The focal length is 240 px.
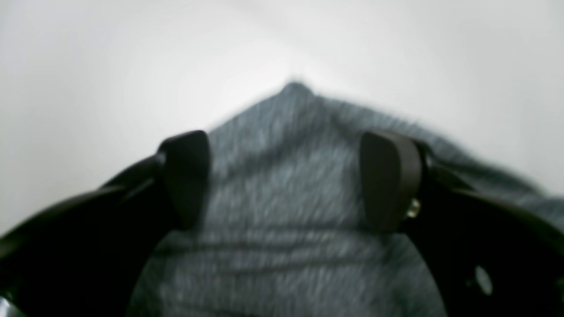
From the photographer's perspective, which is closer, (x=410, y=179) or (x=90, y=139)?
(x=410, y=179)

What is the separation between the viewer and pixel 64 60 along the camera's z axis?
0.15m

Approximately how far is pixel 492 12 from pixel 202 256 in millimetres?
251

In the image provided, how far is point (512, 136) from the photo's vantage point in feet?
0.49

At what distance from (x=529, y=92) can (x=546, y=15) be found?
0.241 ft

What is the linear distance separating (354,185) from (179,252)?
0.09m

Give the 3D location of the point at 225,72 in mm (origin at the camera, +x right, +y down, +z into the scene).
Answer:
(-39, -56, 150)

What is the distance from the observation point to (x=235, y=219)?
0.358ft

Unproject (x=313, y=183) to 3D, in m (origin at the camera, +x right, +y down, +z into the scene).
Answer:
(0.013, 0.011, 0.117)

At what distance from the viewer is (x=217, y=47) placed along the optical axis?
0.15 metres

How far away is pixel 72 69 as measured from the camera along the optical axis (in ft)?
0.48

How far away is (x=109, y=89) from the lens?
0.472 ft

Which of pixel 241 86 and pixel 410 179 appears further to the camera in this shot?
pixel 241 86

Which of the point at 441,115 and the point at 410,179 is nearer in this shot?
the point at 410,179

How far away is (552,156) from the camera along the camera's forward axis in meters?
0.15

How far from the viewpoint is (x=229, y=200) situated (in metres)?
0.11

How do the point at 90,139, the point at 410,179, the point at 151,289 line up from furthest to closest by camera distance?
the point at 90,139, the point at 151,289, the point at 410,179

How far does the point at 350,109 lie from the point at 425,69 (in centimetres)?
7.7

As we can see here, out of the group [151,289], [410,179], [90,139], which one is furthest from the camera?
[90,139]

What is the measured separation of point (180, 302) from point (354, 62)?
6.47 inches

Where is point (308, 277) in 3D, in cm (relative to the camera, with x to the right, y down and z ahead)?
(1.0, 5.7, 11.6)

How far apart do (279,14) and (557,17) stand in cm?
21.1

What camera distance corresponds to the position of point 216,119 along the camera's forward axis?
0.466 ft
